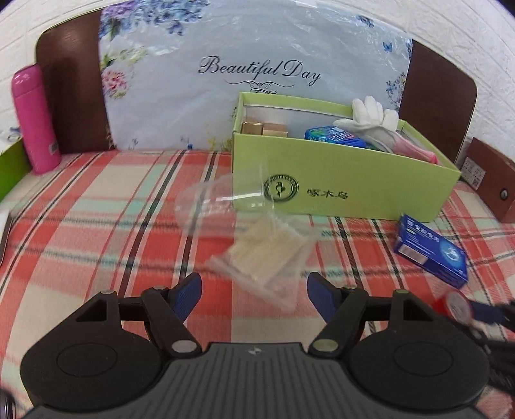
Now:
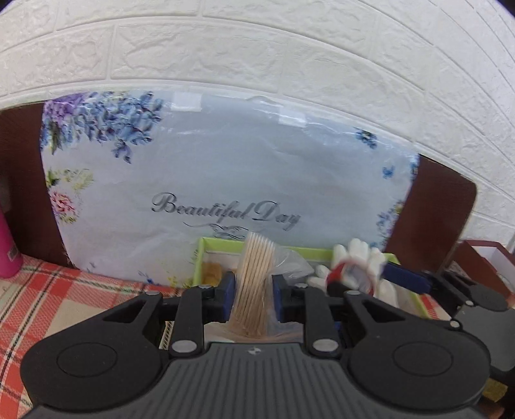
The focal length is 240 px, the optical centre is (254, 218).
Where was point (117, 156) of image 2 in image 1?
[171, 32]
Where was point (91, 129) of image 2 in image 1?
[149, 16]
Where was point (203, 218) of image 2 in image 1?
[242, 75]
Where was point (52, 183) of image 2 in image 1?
[107, 64]
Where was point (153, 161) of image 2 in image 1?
[202, 33]
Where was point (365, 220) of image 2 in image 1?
[376, 86]
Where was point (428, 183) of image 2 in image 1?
[426, 65]
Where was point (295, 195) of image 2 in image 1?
[315, 57]
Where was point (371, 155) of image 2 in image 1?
[371, 32]
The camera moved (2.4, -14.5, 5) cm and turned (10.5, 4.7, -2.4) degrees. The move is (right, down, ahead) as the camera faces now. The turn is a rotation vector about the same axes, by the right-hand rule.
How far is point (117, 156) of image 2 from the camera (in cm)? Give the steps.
In image 1: (171, 32)
Lens distortion: too large to triangulate
Estimated depth ≈ 22.3 cm
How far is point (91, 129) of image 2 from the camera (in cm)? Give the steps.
In image 1: (149, 16)
Lens distortion: too large to triangulate
Estimated depth ≈ 20.3 cm
